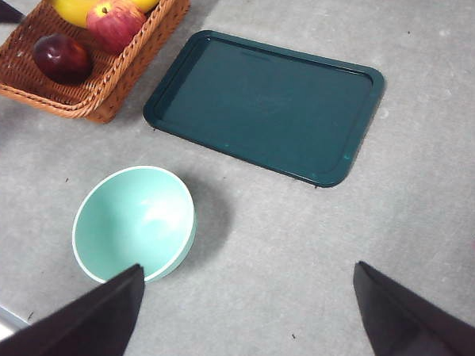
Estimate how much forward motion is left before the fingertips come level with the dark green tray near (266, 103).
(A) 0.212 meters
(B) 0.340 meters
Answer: B
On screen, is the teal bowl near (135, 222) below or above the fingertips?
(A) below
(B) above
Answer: B
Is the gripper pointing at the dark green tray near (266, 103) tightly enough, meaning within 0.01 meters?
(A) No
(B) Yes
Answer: A
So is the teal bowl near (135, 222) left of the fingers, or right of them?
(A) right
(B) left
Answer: B
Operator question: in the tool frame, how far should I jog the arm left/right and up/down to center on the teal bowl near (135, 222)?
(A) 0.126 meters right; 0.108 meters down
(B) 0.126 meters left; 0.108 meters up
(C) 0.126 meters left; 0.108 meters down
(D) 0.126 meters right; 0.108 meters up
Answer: C
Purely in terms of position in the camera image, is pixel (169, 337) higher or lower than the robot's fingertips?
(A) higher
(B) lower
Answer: B
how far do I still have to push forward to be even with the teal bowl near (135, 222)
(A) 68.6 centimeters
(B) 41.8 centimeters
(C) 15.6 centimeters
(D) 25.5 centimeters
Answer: D
